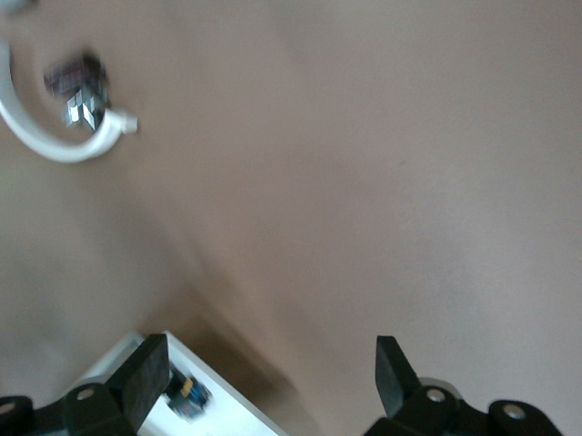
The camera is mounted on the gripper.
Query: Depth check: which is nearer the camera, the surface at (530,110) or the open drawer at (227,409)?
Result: the surface at (530,110)
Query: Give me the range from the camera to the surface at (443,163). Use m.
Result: 0.358 metres
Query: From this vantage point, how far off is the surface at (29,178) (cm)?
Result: 47.5 centimetres
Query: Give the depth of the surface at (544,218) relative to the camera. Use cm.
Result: 35.9 centimetres
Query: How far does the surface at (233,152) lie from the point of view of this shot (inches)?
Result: 15.7 inches
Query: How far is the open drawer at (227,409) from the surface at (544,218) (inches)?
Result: 16.9 inches
